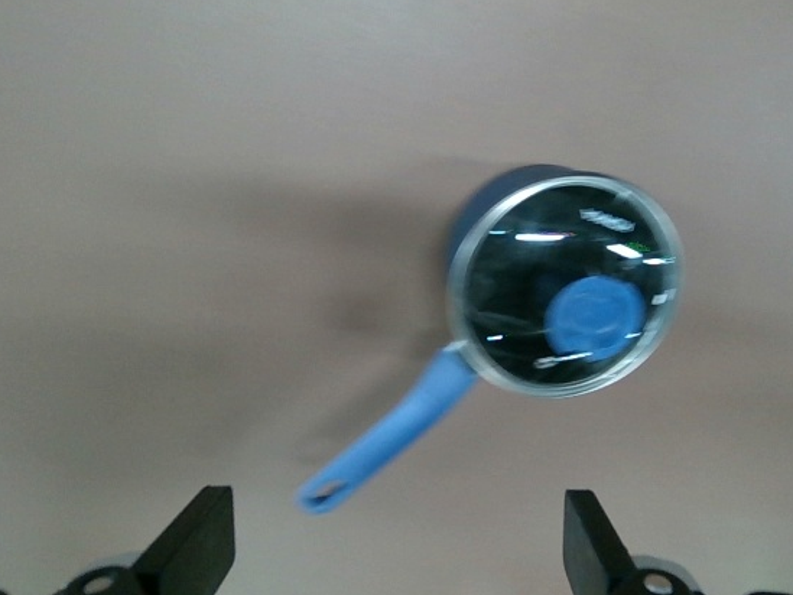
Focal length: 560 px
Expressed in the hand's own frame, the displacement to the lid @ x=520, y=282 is 7.2 cm to the right, 4.4 cm up and 25.1 cm forward.
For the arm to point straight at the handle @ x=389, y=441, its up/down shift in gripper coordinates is 7.6 cm down.
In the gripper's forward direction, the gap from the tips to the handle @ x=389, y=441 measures 25.4 cm.
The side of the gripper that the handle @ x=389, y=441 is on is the left.
